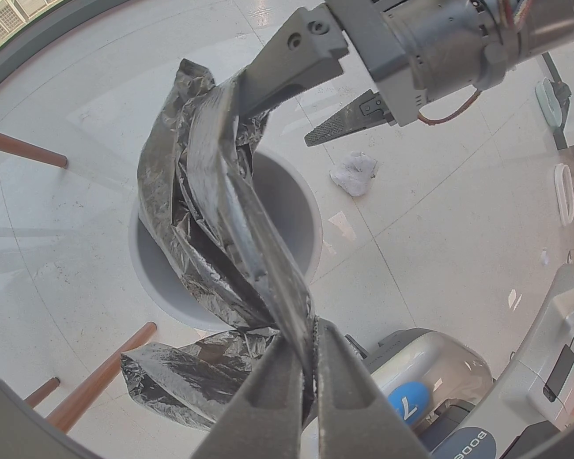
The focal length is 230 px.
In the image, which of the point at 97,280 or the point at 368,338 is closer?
the point at 97,280

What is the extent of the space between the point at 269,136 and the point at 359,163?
0.22m

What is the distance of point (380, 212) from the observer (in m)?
0.58

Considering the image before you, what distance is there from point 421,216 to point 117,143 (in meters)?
0.82

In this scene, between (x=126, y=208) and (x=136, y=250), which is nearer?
(x=136, y=250)

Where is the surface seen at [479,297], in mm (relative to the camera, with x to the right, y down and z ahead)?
(740, 286, 712)

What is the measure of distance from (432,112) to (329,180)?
1.579 feet

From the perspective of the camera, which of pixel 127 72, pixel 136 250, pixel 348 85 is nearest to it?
pixel 136 250

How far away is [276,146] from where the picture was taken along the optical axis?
51.4 cm

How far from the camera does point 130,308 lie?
446 mm

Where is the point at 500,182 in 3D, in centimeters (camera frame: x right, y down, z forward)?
(91.5, -18.1, 73.4)

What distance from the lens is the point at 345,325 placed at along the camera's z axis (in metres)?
0.57

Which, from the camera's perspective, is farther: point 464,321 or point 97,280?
point 464,321

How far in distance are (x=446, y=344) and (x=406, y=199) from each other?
0.39m

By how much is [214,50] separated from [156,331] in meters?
0.68

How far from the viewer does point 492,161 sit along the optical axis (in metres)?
0.72

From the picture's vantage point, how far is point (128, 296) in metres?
0.45

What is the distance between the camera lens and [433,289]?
643 millimetres

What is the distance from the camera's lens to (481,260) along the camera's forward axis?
70.5cm

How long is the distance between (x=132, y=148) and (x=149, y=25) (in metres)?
0.36

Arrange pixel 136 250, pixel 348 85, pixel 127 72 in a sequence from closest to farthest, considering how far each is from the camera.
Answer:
1. pixel 136 250
2. pixel 127 72
3. pixel 348 85

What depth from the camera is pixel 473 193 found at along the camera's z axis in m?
0.68

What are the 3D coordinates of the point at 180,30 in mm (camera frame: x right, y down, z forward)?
(-290, -508, 437)
